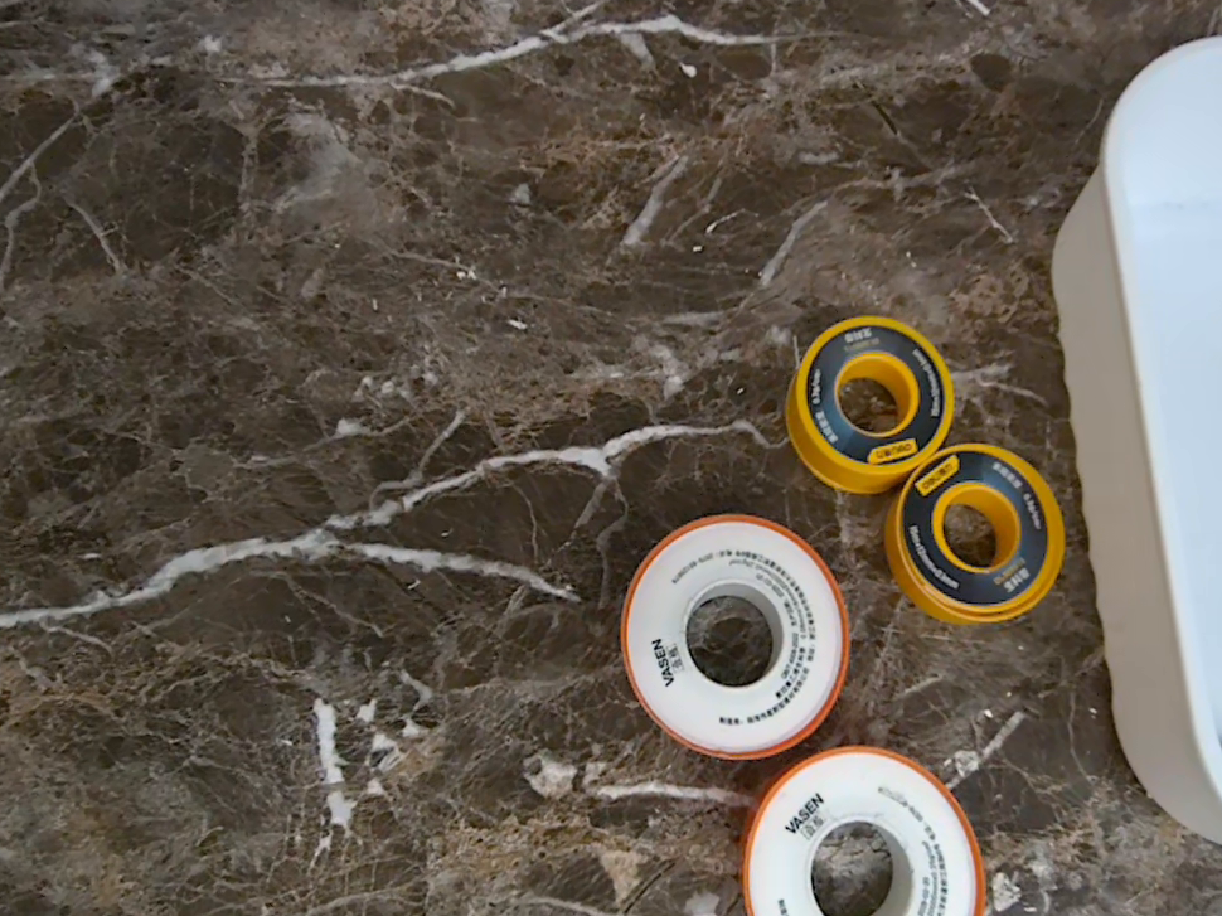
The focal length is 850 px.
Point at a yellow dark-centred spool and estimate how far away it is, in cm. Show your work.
Pixel: (871, 349)
Edge pixels: (806, 464), (929, 341)
Apparent size = √((929 − 806)² + (464 − 341)²) = 174 px
Physical size ≈ 6.0 cm
Depth = focal length × physical size ÷ apparent size = 850 × 6.0 ÷ 174 = 29.3 cm
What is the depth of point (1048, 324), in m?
0.318
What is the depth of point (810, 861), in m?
0.254
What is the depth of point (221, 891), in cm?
26.8
